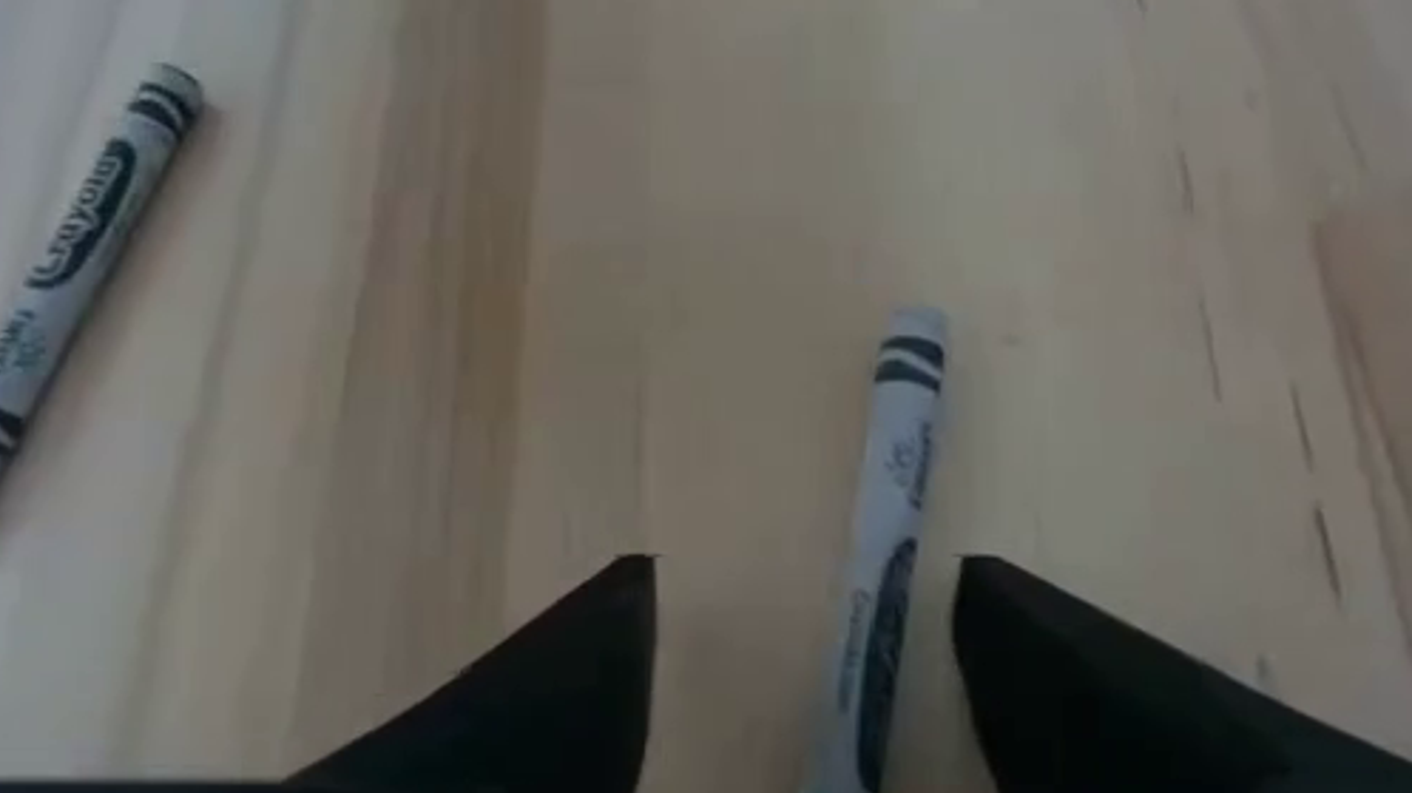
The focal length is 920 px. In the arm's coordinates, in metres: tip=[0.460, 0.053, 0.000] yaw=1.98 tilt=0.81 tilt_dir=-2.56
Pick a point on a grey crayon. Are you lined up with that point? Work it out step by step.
Grey crayon: pixel (865, 603)
Spot straight below the gripper: (827, 602)
Gap right in the picture: about 0.005 m
Gap up in the picture: about -0.001 m
Picture right, in the arm's axes = (cos(yaw), sin(yaw)) = (cos(1.98), sin(1.98)) = (-0.398, 0.917)
Picture up, in the arm's axes = (-sin(yaw), cos(yaw)) = (-0.917, -0.398)
Move = gap right * picture right + gap up * picture up = 0.005 * (-0.398, 0.917) + (-0.001) * (-0.917, -0.398) = (-0.001, 0.005) m
Goal = tip + move = (0.460, 0.053) + (-0.001, 0.005) = (0.459, 0.058) m
Length of the move = sqrt((-0.001)^2 + 0.005^2) = 0.005 m
Lined up (within 0.02 m)? 0.005 < 0.02, so yes
